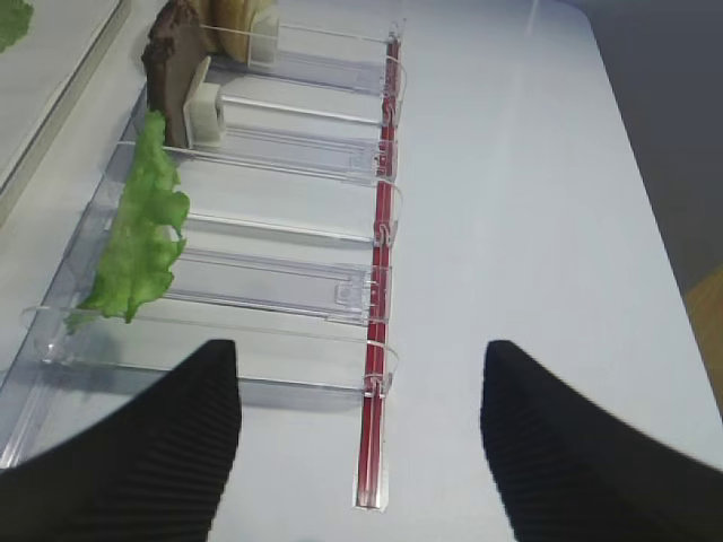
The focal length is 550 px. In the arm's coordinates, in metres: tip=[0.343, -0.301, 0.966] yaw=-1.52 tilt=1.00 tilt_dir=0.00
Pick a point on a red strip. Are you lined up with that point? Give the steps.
Red strip: at (380, 293)
Spot straight below the gripper: (332, 515)
Gap right in the image ~ 0.025 m
Gap up in the image ~ 0.126 m
Image right, in the arm's axes = (cos(yaw), sin(yaw)) = (cos(-1.52), sin(-1.52)) = (0.051, -0.999)
Image up, in the arm's axes = (-sin(yaw), cos(yaw)) = (0.999, 0.051)
Move = gap right * image right + gap up * image up = 0.025 * (0.051, -0.999) + 0.126 * (0.999, 0.051) = (0.127, -0.019) m
Goal = tip + move = (0.343, -0.301) + (0.127, -0.019) = (0.470, -0.320) m
Length of the move = sqrt(0.127**2 + (-0.019)**2) = 0.128 m
Lined up (within 0.02 m)? 0.128 >= 0.02, so no
